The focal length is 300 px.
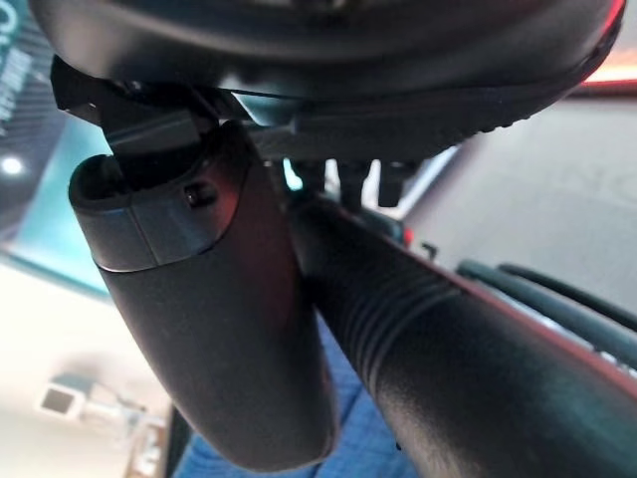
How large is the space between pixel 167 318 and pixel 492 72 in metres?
0.077

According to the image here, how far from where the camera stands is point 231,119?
6.1cm

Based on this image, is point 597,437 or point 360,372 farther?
point 360,372

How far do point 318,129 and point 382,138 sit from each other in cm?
1.5

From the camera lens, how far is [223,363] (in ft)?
0.221

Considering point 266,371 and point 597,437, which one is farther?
point 266,371

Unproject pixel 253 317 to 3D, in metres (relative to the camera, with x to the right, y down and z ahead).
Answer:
(-0.014, 0.015, 0.065)

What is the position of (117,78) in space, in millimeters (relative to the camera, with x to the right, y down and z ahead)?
(-36, -31, 54)

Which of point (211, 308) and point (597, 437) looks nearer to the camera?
point (597, 437)

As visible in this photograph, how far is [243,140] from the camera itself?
2.45 inches

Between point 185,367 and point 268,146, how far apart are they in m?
0.056

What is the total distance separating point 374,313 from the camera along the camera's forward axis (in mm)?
66

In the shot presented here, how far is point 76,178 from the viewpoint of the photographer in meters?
0.060

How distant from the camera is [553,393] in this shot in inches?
1.95

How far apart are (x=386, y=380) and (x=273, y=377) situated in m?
0.028

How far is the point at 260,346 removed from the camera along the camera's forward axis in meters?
0.068

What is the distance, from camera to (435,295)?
0.204 ft

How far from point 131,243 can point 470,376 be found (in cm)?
6.5

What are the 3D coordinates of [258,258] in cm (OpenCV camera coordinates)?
(-1.3, 0.2, 6.4)

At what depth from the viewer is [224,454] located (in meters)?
0.080

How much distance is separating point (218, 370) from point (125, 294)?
0.026m
